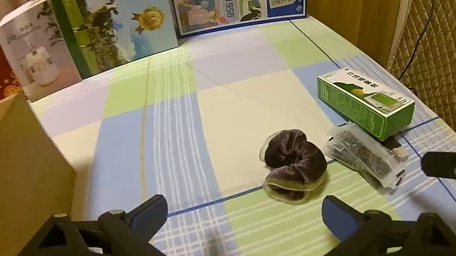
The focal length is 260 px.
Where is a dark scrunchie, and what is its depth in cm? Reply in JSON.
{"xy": [296, 161], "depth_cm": 22.6}
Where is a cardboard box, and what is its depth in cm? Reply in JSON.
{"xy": [30, 172], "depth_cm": 16.7}
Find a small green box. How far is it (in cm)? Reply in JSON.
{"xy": [371, 104], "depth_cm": 24.3}
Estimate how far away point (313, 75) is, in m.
0.363
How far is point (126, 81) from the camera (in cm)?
39.2
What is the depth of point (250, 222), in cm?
21.7
